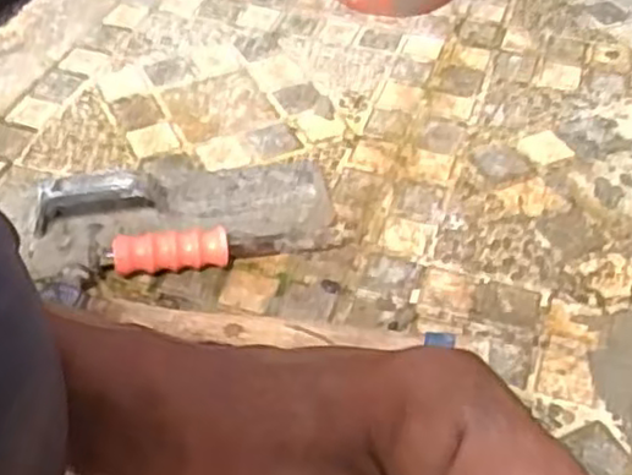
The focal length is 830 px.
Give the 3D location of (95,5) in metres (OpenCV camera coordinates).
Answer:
(-0.274, -0.288, 1.024)

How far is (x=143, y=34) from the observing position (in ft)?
3.171

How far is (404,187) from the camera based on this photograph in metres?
0.784

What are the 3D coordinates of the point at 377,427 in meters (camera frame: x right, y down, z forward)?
(0.013, 0.041, 0.183)

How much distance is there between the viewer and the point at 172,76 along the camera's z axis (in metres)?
0.900

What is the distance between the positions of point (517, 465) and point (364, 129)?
0.671 metres

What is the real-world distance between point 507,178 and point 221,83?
31.8cm

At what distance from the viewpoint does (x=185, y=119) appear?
2.760ft

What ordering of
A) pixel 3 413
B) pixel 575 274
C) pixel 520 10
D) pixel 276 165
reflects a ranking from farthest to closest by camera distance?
pixel 520 10
pixel 276 165
pixel 575 274
pixel 3 413

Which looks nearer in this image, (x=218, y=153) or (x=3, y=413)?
(x=3, y=413)

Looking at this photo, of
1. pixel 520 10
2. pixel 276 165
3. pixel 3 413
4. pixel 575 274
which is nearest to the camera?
pixel 3 413

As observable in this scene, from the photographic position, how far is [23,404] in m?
0.161

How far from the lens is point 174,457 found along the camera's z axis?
196 millimetres

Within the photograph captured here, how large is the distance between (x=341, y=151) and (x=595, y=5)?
1.398 feet

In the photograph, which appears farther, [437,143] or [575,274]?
[437,143]

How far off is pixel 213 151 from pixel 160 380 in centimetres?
60.3

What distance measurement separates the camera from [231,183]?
0.765m

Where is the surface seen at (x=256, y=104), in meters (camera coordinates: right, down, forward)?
(-0.063, -0.139, 0.862)

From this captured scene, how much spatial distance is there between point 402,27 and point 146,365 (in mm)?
828

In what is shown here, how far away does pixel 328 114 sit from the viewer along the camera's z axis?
0.851m

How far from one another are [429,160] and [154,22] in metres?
0.398

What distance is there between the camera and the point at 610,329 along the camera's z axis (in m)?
0.659
